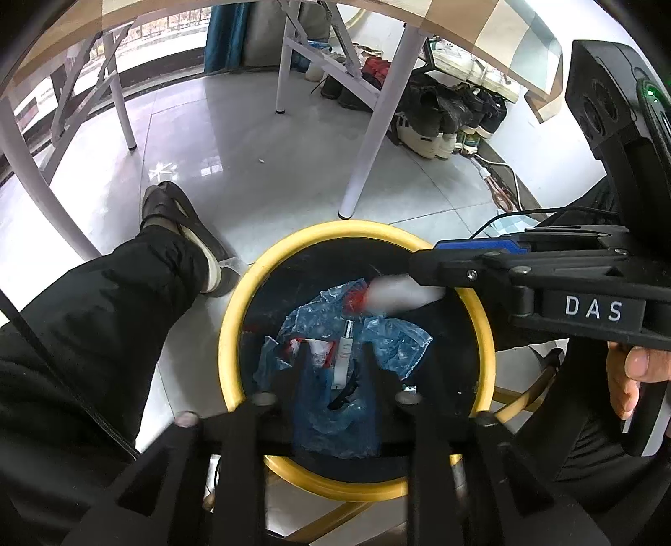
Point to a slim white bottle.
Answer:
(342, 357)

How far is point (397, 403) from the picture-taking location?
7.6cm

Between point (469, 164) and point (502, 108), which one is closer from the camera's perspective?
point (502, 108)

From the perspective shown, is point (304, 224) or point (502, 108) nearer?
point (304, 224)

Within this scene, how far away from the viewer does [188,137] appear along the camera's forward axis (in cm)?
58.3

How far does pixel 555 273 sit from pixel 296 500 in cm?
44.9

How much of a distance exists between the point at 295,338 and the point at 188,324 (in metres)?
0.20

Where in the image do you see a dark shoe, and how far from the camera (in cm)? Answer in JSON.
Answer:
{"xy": [185, 227], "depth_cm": 37.2}

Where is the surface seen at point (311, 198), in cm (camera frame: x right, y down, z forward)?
(-5.1, -20.0, 55.9)

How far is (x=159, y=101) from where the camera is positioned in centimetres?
66.0

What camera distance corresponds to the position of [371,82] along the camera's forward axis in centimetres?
71.3

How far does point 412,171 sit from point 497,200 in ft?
1.15

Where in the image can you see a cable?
(497, 190)

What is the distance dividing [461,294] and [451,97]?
712mm

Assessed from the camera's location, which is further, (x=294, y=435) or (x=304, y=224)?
(x=304, y=224)

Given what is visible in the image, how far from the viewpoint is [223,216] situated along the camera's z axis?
1.618 feet

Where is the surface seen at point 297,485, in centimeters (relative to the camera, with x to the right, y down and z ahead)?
(-2.5, 13.4, 13.5)

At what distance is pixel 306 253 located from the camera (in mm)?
230

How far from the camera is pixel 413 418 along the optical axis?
0.07 meters

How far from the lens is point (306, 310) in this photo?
0.33 meters
